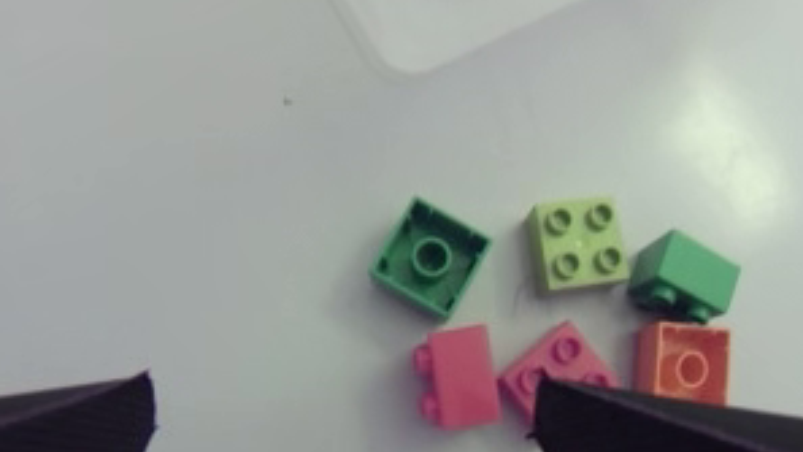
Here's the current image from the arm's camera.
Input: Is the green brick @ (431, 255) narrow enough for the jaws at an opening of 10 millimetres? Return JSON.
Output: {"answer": false}
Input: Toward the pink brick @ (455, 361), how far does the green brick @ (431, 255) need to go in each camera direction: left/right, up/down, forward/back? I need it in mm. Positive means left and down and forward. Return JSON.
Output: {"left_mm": -4, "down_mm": 32, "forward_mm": -27}
